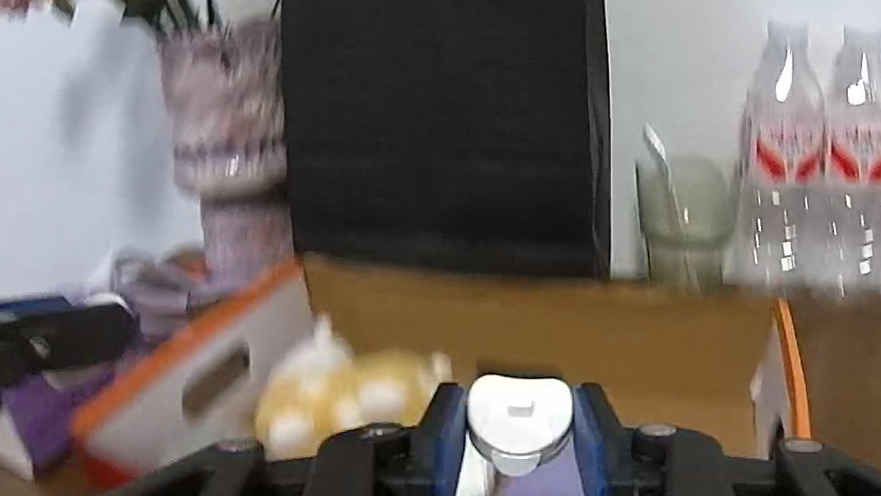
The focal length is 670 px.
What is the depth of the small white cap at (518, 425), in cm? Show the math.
Actual span: about 1.9 cm
Endpoints: (515, 476), (521, 377)
Span in the image = sqrt((521 - 515)^2 + (476 - 377)^2) = 99 px
Depth = focal length * actual span / span in the image = 670 * 1.9 / 99 = 12.9 cm
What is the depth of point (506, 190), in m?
0.48
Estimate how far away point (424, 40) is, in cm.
47.0
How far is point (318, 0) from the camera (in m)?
0.48
